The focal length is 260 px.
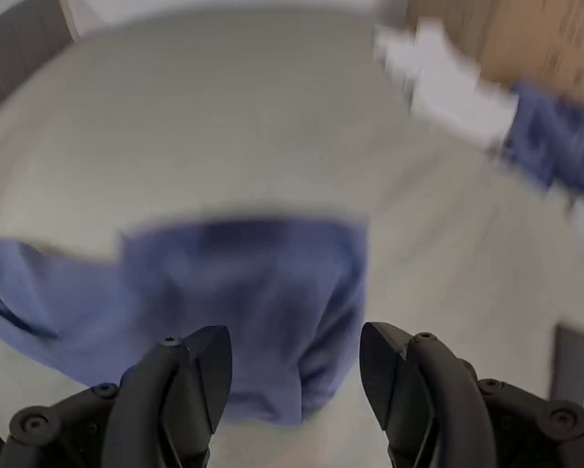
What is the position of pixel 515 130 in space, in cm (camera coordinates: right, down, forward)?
(32.0, -14.1, 25.9)

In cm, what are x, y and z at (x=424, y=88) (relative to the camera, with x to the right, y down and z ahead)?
(18.8, -20.3, 29.6)

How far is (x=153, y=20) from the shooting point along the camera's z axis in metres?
0.565

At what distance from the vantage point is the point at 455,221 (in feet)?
0.740

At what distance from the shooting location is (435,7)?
40.0cm

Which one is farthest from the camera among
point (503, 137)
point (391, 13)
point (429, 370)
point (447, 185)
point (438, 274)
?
point (391, 13)

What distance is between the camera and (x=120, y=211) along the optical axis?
0.216 metres

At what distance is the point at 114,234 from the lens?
0.205m

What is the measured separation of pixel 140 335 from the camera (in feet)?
0.546

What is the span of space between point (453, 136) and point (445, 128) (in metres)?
0.014

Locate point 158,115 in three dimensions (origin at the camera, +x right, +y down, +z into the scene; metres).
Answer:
(-0.175, -0.151, 0.286)

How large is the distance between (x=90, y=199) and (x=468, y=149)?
459mm

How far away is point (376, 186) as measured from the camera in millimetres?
240

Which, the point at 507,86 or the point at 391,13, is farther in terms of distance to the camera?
the point at 391,13

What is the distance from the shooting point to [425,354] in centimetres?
7.3

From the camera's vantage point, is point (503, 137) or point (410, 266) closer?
point (410, 266)

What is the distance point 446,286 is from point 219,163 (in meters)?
0.241

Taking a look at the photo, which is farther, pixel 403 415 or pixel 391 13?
pixel 391 13

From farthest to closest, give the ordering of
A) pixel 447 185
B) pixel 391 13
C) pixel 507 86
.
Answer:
1. pixel 391 13
2. pixel 507 86
3. pixel 447 185

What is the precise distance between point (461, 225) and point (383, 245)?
9.4 cm

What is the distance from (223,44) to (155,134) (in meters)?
0.286

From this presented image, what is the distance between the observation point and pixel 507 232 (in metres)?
0.221

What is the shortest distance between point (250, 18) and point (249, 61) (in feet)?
0.996
